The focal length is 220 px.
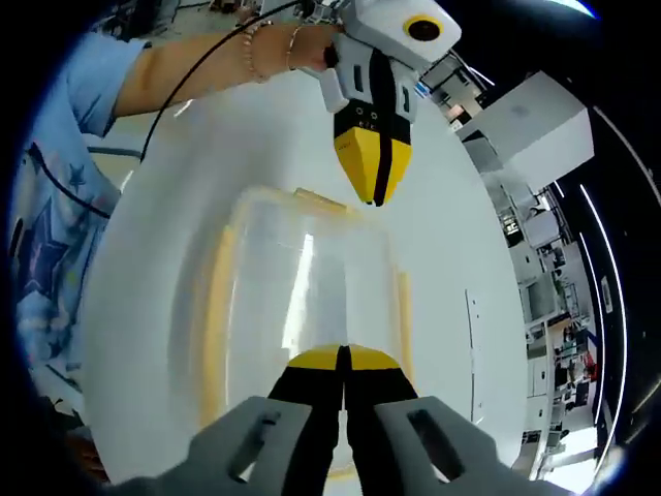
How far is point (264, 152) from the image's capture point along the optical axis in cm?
24.9

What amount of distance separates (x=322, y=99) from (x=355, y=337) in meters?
0.45

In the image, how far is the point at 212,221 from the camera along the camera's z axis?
183mm

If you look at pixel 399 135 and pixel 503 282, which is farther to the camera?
pixel 503 282

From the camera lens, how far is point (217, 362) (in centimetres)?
14.1

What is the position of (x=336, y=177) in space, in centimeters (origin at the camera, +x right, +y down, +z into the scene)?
(-0.9, -10.6, 30.2)

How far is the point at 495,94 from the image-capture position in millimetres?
2265

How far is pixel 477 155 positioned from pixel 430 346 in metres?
1.74

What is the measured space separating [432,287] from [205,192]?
13.52 inches

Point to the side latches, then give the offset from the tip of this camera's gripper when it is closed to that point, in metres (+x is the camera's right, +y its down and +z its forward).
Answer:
(217, 311), offset (-0.117, -0.004, 0.031)

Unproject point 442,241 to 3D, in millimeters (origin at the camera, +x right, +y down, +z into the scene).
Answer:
(202, -20, 410)

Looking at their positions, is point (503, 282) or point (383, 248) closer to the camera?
point (383, 248)

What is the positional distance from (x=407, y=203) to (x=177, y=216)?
1.186ft

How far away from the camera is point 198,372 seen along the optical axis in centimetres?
12.8

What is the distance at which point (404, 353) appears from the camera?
249 mm

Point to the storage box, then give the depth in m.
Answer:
(309, 300), 0.211 m

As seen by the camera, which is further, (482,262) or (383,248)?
(482,262)

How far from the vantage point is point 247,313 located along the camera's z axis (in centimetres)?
17.3

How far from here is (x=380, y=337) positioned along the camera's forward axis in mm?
240
